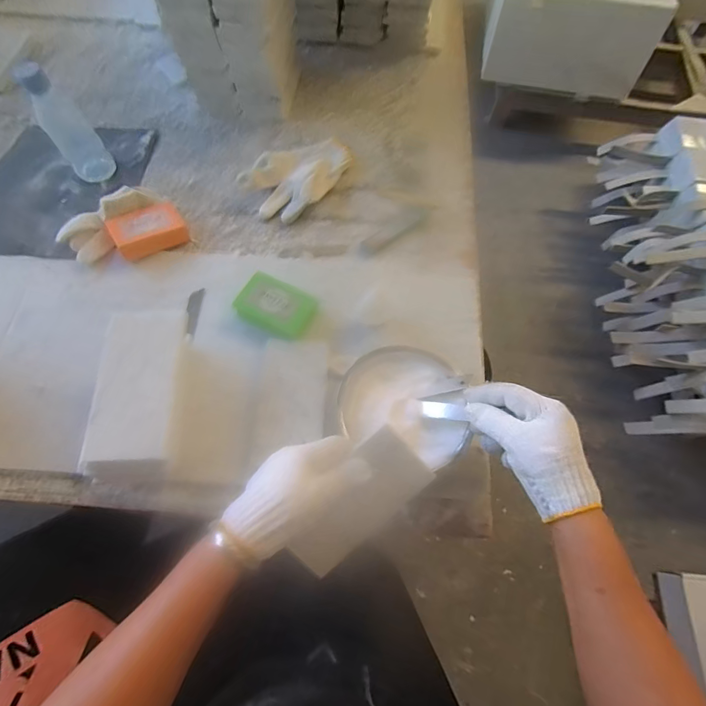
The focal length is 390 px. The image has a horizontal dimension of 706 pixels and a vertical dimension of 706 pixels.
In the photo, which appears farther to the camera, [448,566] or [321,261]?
[448,566]

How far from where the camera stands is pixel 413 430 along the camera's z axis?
439 millimetres

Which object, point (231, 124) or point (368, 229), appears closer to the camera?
point (368, 229)

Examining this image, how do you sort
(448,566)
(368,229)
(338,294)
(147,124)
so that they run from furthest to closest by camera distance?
(448,566) → (147,124) → (368,229) → (338,294)

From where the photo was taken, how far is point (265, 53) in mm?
585

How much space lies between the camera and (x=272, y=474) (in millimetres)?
343

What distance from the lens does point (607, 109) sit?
5.442 feet

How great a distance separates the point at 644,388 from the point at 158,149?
1.521 m

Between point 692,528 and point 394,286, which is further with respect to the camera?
point 692,528

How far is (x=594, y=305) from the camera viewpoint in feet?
4.858

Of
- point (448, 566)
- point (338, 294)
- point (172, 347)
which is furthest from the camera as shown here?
point (448, 566)

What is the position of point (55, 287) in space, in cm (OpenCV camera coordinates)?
(-39.9, -8.8, 52.5)

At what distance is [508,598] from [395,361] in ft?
3.282

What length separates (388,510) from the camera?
38.0cm

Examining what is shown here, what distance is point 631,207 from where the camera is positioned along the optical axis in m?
1.390

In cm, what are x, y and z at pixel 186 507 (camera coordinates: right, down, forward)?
(-18.6, 17.2, 43.8)

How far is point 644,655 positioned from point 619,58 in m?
2.041

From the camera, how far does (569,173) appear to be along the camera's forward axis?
1.633 meters

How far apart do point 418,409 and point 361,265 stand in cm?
23.3

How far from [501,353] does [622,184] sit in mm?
813

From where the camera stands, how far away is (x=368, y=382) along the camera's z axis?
46.7 cm

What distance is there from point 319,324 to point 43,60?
757 mm

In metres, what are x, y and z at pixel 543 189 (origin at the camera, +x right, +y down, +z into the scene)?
(0.807, -0.695, 1.663)
